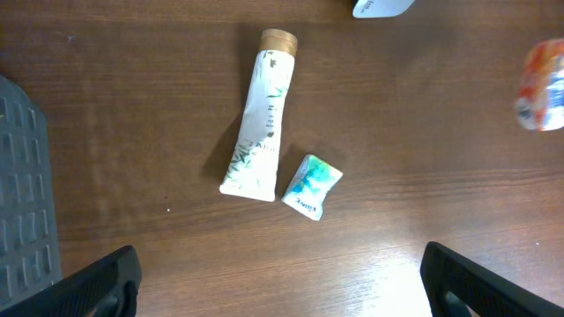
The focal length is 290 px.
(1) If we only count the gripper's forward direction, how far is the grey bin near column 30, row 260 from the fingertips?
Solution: Approximately 12.3 cm
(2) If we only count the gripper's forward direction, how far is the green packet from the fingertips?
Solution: Approximately 24.5 cm
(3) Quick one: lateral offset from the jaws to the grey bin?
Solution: 23.4 cm to the left
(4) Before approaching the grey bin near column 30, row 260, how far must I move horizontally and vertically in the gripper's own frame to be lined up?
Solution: 23.4 cm to the left; 12.8 cm down
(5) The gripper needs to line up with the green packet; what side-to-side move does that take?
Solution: 4.5 cm to the right
